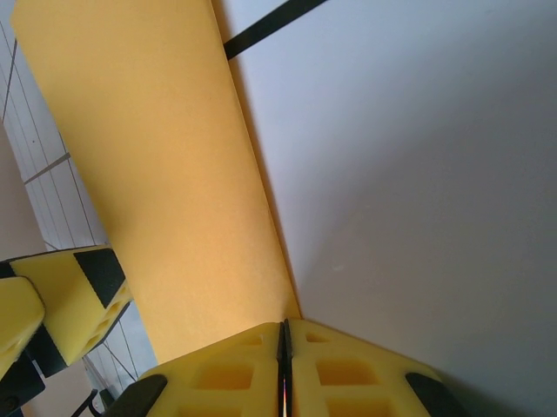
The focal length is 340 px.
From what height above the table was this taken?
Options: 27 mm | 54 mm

54 mm

